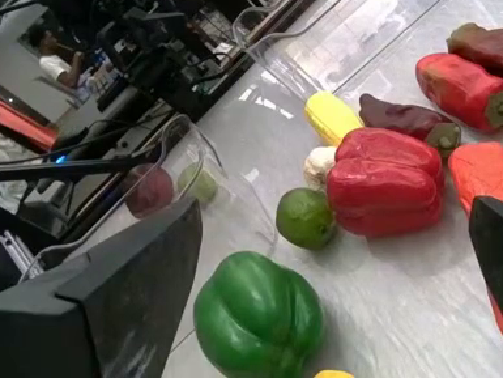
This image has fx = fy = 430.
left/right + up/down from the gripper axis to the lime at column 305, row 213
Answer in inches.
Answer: left by 0.1 in; down by 4.2 in
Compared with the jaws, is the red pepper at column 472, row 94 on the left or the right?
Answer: right
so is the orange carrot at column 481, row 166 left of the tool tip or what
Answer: nope
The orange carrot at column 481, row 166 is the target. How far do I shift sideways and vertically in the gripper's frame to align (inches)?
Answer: right by 3.9 in; down by 1.7 in
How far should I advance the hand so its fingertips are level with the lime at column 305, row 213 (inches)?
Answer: 7.4 in
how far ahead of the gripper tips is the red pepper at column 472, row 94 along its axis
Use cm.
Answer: 19.7 cm
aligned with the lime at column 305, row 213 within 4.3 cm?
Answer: nope
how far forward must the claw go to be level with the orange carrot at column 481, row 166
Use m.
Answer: 0.132 m
